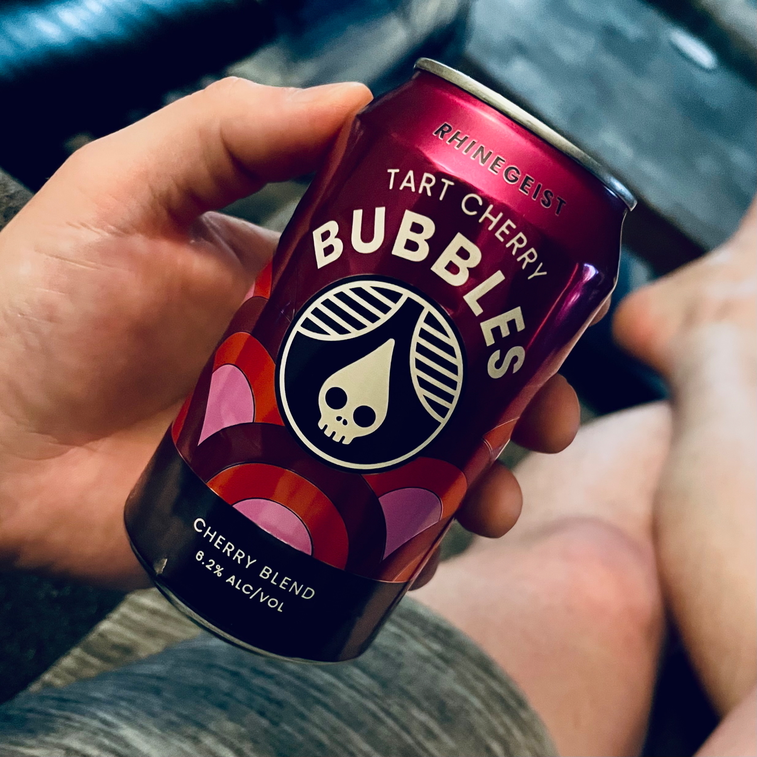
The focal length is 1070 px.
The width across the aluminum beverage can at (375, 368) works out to 60 millimetres.
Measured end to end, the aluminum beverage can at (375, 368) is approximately 124 millimetres.
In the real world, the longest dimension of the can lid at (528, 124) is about 52 millimetres.
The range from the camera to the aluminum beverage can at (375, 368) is 214 millimetres.
